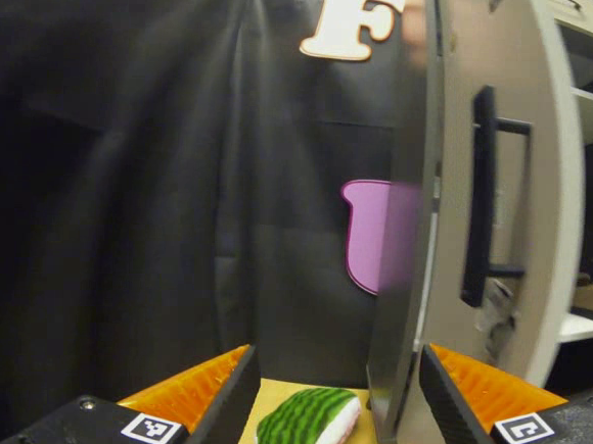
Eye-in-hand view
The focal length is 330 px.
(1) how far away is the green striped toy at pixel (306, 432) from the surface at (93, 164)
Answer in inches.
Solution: roughly 22.4 inches
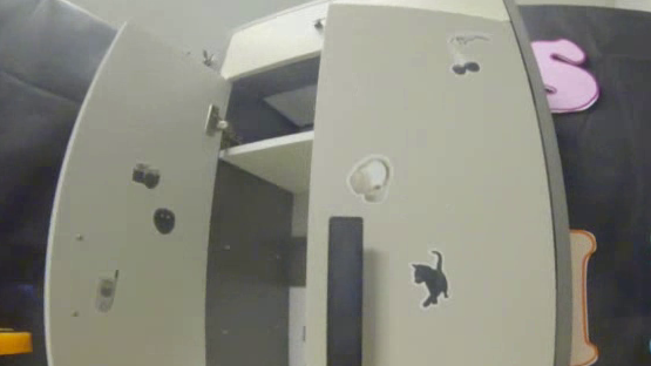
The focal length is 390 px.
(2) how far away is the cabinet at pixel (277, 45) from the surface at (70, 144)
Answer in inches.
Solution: roughly 16.9 inches
